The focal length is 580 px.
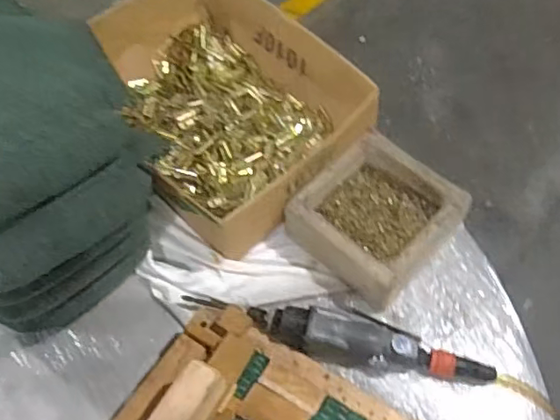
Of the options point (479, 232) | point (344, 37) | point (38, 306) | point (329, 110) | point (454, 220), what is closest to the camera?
point (38, 306)

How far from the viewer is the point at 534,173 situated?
177.7 centimetres

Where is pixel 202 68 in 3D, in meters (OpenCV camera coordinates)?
(-0.121, -0.221, 0.901)

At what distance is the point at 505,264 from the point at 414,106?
621mm

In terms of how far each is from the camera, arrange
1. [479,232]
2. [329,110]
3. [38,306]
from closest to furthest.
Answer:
1. [38,306]
2. [329,110]
3. [479,232]

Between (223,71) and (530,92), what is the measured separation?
143.5 cm

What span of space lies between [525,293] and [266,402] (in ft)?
4.184

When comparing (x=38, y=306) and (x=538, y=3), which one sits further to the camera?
(x=538, y=3)

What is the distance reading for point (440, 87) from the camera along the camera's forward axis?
1.994 meters

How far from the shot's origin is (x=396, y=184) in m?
0.761

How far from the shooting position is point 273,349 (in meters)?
0.670

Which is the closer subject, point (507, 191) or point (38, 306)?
point (38, 306)

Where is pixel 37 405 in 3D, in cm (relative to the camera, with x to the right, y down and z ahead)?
(-27.8, 22.4, 65.8)

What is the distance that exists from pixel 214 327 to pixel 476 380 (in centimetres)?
31.0

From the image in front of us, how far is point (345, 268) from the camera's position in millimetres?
683

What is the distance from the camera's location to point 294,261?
2.408 feet

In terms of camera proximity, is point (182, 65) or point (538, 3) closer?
point (182, 65)

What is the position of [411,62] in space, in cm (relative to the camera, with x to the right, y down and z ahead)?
(47.3, -52.8, 206.3)

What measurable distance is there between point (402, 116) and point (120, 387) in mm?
1504

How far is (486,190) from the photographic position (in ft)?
5.827

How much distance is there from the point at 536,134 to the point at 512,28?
50.6 centimetres

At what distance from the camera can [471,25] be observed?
2196mm

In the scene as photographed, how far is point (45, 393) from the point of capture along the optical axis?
666mm
